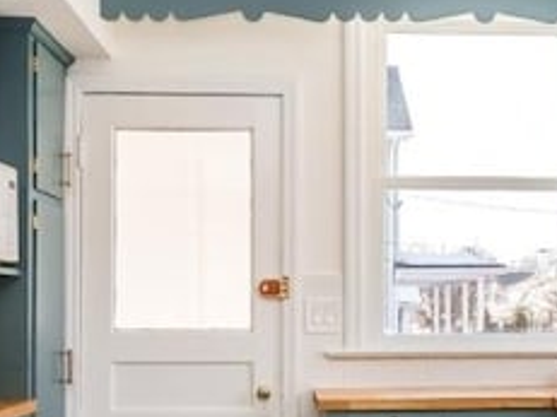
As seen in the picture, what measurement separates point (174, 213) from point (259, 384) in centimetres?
76

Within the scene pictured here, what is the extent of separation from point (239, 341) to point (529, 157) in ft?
4.51

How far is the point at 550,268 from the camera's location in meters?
3.76

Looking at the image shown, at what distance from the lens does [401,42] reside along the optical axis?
3.90 m

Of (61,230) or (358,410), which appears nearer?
(358,410)

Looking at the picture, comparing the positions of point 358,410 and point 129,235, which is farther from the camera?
point 129,235

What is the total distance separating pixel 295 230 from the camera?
12.3 feet

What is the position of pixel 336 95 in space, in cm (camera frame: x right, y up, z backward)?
(23, 44, -383)

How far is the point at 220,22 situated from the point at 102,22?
477 mm

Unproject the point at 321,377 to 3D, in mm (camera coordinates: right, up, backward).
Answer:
(171, -665, -3669)

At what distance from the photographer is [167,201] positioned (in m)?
3.83

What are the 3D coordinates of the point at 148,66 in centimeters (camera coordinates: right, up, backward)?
(-51, 55, -387)

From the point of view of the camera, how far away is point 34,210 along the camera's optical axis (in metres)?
3.44

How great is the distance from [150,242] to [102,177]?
32 cm

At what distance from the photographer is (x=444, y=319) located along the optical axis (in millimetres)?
3744

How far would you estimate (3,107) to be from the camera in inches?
135

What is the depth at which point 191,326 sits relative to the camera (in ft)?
12.3

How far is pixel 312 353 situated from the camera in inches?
145

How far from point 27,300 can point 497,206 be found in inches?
72.5

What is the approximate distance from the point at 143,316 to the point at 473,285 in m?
1.33
